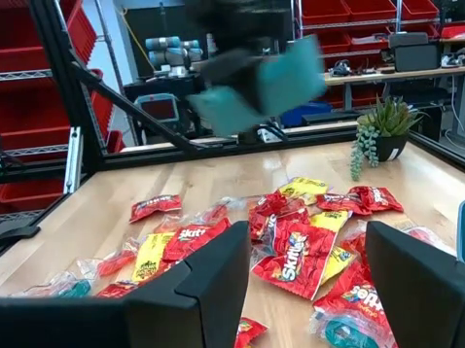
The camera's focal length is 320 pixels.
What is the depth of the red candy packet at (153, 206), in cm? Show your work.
Actual size ≈ 7.7 cm
Endpoints: (131, 213), (180, 199)
Size in pixels = √((180 − 131)² + (213 − 199)²) = 51 px
Distance = focal length × actual size ÷ size in pixels = 320 × 7.7 ÷ 51 = 48.3 cm
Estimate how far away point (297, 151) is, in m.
0.742
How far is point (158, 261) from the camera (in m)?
0.364
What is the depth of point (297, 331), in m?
0.276
